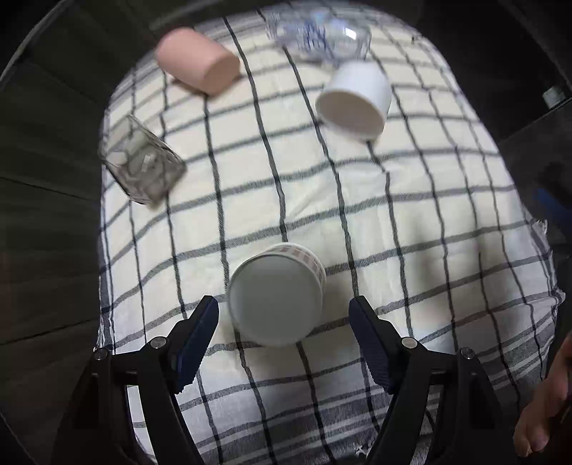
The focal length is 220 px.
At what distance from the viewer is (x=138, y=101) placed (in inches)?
9.20

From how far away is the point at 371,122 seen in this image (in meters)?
0.166

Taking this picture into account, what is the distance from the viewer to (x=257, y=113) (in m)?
0.218

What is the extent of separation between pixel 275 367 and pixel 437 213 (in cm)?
24.1

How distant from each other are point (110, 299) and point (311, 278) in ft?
0.878

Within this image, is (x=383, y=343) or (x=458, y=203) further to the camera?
(x=458, y=203)

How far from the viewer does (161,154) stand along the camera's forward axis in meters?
0.176

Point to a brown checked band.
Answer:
[307, 259]

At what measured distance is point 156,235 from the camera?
0.724ft

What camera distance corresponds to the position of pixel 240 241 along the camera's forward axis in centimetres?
21.3

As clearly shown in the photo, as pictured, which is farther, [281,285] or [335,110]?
[335,110]

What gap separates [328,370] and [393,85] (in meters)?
0.352

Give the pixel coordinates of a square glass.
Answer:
(141, 165)

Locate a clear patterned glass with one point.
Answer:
(317, 34)

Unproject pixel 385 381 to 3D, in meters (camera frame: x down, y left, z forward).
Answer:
(0.049, -0.036, 0.061)

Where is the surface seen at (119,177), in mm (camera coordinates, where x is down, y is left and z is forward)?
(-67, 168, 172)

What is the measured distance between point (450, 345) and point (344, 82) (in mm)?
305

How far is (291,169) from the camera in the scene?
21.2 centimetres

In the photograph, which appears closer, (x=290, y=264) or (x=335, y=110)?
(x=290, y=264)

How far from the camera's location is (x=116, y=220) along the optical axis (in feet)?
0.747

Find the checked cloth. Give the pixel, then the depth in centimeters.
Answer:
(410,222), 19.9 centimeters
